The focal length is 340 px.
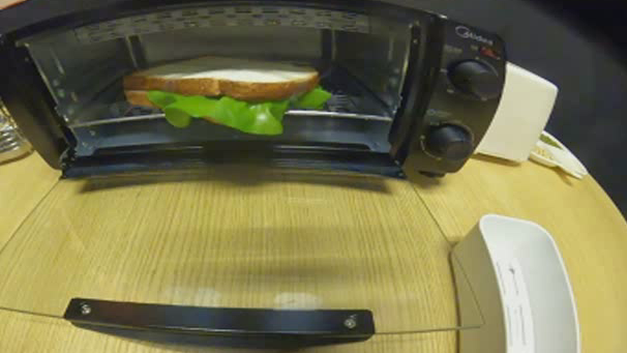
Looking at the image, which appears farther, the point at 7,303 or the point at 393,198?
the point at 393,198

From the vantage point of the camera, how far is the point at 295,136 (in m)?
0.297

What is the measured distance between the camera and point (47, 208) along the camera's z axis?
0.772 ft

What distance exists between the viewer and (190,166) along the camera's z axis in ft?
0.883

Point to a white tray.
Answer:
(519,311)

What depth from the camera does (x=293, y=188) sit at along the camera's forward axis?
0.280 m

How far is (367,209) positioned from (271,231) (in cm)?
8.2

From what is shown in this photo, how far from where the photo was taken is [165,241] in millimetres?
218

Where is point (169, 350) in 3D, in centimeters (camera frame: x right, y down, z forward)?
(-7.6, 10.9, 15.0)

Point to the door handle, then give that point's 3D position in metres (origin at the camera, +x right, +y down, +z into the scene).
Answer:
[219,320], at (-0.047, 0.086, 0.158)

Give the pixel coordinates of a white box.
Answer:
(519,115)

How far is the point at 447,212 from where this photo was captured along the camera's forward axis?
0.929ft

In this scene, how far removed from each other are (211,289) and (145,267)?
0.168 ft

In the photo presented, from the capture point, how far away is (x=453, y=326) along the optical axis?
18.7cm

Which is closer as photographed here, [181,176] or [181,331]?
[181,331]

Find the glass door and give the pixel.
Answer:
[209,239]

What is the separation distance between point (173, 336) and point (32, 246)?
16.0cm

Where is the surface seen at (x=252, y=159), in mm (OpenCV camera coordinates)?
(-49, -16, 279)

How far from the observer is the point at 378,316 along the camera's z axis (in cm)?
18.9

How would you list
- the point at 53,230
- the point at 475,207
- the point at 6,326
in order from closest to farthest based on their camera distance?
the point at 6,326
the point at 53,230
the point at 475,207

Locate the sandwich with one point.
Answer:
(225, 91)

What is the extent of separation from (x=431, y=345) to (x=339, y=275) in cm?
8.0
